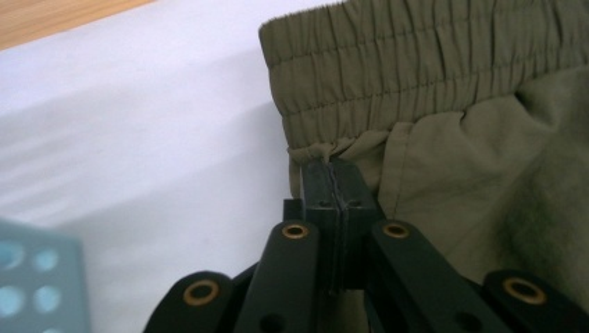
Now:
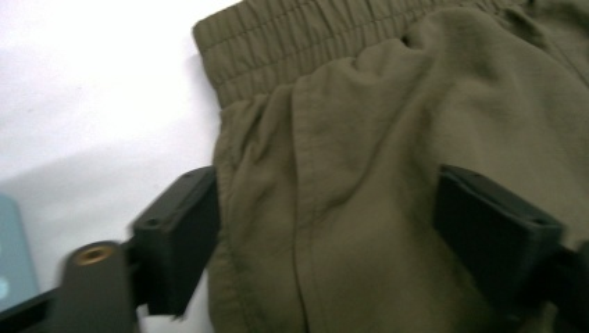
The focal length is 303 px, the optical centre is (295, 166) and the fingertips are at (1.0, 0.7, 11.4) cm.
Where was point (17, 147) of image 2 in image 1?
[85, 188]
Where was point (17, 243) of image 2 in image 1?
[77, 287]
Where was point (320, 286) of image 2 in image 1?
out of view
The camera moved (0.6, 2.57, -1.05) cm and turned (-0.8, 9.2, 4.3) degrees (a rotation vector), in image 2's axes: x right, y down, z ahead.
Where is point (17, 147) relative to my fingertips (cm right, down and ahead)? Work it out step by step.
In image 1: (85, 188)
Lens distortion: small
Corrected for the turn = (85, 188) rotated by (0.8, -9.2, -4.3) degrees = (6, 206)
Shift in y = 206 - 147 = 59 px
Pixels from centre = 206 - 166 = 40 px
Depth = (focal length · move down - pixels from centre · move ahead) / shift = (303 · 2.57 - 40 · (-1.05)) / 59 = (778.71 - (-42)) / 59 = 820.71 / 59 = 13.9 cm
Right of the camera = (x - centre x) · depth / focal length = (17 - 295) · 13.9 / 303 = -12.8 cm
Down from the camera = (y - centre y) · depth / focal length = (147 - 166) · 13.9 / 303 = -0.9 cm
Offset = (right, down, depth) - fingertips = (-12.8, -0.9, 13.9) - (1.0, 0.7, 11.4) = (-13.8, -1.6, 2.5) cm
Between the fingers? no
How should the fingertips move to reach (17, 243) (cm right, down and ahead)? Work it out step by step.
In image 1: (77, 287)
Lens distortion: small
Corrected for the turn = (77, 287) rotated by (0.8, -9.2, -4.3) degrees = (6, 319)
Shift in y = 319 - 243 = 76 px
Pixels from centre = 319 - 166 = 153 px
Depth = (focal length · move down - pixels from centre · move ahead) / shift = (303 · 2.57 - 153 · (-1.05)) / 76 = (778.71 - (-160.65)) / 76 = 939.36 / 76 = 12.4 cm
Right of the camera = (x - centre x) · depth / focal length = (17 - 295) · 12.4 / 303 = -11.4 cm
Down from the camera = (y - centre y) · depth / focal length = (243 - 166) · 12.4 / 303 = 3.2 cm
Offset = (right, down, depth) - fingertips = (-11.4, 3.2, 12.4) - (1.0, 0.7, 11.4) = (-12.4, 2.5, 1.0) cm
Between the fingers? no
